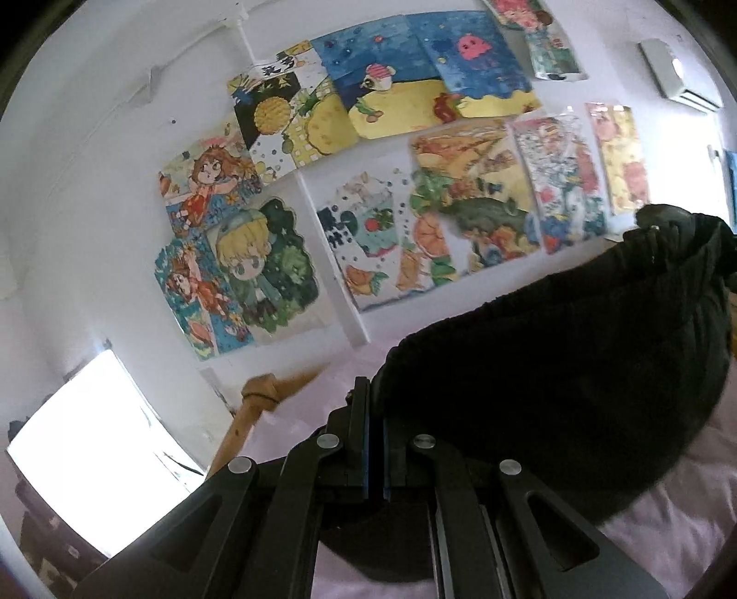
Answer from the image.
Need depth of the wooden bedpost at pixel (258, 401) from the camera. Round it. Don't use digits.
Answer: sixty-nine centimetres
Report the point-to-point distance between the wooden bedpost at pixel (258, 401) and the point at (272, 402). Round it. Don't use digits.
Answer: four centimetres
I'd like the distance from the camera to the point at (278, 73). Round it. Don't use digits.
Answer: forty-eight centimetres
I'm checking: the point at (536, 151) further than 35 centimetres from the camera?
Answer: yes
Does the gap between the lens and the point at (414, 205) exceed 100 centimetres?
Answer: no
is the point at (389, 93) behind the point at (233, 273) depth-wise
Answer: no
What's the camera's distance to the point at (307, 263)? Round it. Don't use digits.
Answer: sixty-seven centimetres
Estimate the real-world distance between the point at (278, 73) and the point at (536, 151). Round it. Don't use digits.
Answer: sixty-eight centimetres
